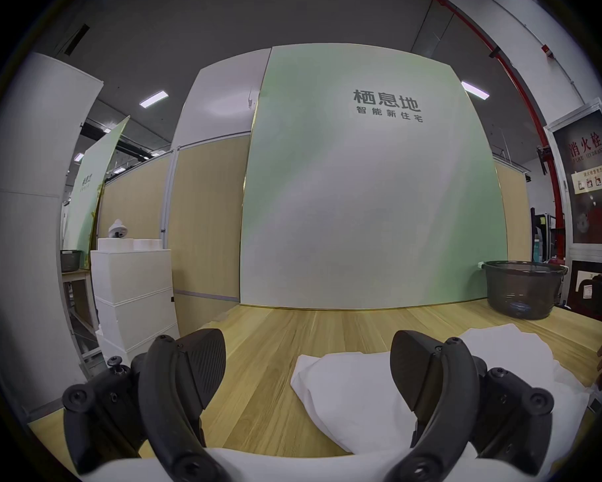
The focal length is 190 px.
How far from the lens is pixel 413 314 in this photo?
485 mm

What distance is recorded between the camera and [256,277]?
0.606 m

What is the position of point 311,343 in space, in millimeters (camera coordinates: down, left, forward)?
(222, -21, 368)

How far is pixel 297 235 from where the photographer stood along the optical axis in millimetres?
602

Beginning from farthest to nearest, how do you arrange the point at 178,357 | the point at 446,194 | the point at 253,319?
the point at 446,194 > the point at 253,319 > the point at 178,357

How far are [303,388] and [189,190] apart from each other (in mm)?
793

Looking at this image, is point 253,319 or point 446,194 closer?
point 253,319

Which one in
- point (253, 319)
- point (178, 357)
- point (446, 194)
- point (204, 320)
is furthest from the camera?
point (204, 320)

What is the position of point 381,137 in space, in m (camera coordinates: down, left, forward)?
(-0.395, -0.302, 0.598)

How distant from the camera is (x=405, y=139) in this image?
23.14 inches

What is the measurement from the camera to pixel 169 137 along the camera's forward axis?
566.7 centimetres

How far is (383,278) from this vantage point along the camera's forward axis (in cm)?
56.3

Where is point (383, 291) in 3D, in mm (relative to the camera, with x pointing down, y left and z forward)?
(164, -270, 559)

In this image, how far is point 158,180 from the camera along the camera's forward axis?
724 mm

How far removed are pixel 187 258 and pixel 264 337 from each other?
491mm

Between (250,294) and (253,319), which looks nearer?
(253,319)

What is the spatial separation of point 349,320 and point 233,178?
0.630 meters

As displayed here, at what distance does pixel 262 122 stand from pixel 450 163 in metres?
0.777

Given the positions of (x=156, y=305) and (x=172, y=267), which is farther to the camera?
(x=172, y=267)

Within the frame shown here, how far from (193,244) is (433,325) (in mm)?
856

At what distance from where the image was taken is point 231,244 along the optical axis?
0.645 meters

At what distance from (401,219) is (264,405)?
0.618m

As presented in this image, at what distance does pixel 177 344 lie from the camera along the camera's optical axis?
62 mm
